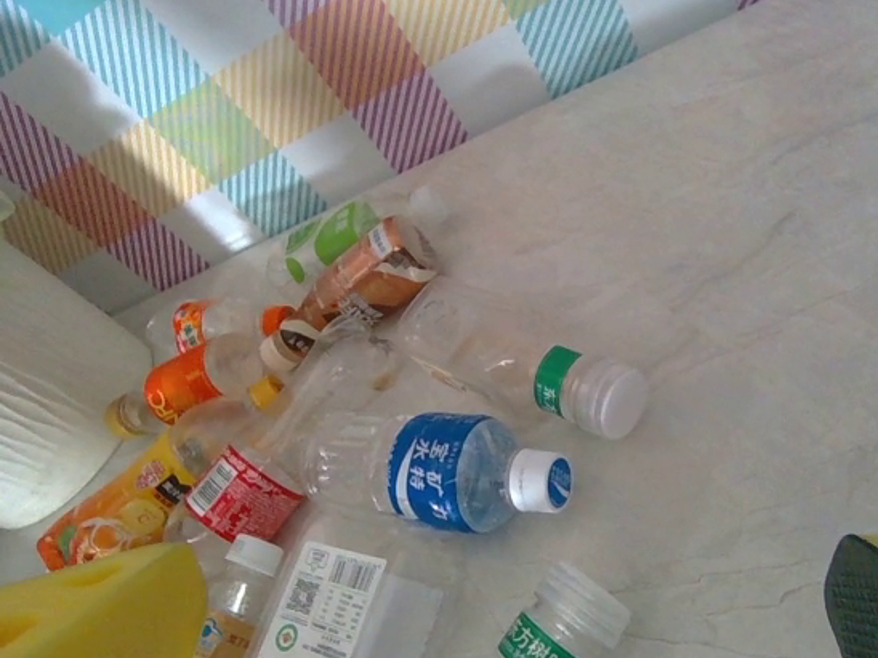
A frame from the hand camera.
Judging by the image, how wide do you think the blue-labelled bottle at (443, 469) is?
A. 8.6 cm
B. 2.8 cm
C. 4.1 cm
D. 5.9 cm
D
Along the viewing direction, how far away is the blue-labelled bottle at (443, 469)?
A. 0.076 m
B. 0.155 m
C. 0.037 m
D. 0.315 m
D
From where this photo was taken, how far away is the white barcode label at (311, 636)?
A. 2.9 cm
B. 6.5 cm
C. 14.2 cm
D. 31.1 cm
D
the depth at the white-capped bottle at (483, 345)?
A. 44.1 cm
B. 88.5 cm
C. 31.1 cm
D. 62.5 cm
A
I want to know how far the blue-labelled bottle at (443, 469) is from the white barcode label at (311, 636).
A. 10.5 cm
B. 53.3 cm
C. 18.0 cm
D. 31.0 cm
A
